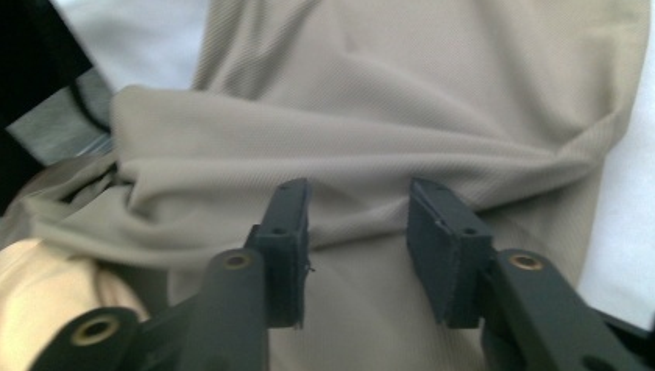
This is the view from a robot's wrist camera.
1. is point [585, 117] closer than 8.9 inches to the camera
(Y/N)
Y
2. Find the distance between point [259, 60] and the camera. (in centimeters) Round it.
Point [259, 60] sits about 16 centimeters away.
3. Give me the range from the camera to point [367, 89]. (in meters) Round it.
That's 0.13 meters.
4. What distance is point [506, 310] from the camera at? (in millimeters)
I'd say 60 millimeters.
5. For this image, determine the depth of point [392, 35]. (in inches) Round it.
Roughly 6 inches from the viewpoint.
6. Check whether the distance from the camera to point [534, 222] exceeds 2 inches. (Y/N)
Y
